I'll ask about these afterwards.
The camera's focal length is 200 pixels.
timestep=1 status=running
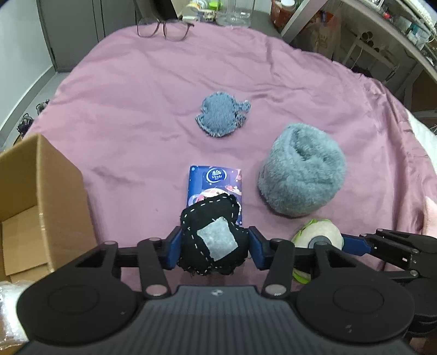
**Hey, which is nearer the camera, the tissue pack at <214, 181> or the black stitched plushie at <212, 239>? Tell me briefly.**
Should be the black stitched plushie.

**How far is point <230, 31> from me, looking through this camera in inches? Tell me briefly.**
I'd estimate 15.1 inches.

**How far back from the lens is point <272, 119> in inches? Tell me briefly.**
I'd say 10.7 inches.

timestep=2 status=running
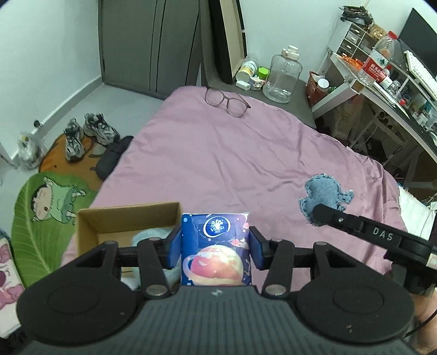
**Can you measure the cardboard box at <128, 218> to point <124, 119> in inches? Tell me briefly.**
It's about 40.7 inches.

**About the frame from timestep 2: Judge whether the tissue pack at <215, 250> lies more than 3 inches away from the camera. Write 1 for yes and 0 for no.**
1

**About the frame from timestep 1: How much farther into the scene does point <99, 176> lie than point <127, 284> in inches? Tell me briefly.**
Looks like 1.7 inches.

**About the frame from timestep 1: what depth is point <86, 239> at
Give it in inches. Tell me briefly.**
5.3 inches or so.

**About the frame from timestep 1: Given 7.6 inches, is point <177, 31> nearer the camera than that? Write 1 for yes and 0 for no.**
0

